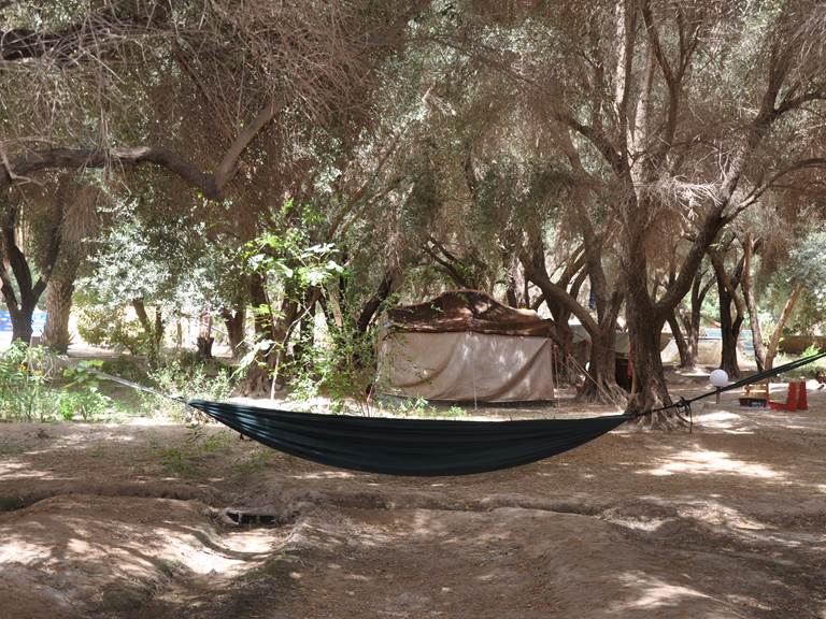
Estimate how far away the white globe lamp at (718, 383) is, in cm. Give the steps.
Edges: (710, 372), (719, 401)
True size ~ 32.9 cm
Size in pixels = sqrt((719 - 710)**2 + (401 - 372)**2) = 30 px
Focal length ~ 910 px
Distance from the camera = focal length * true size / size in pixels = 910 * 32.9 / 30 = 998.0 cm
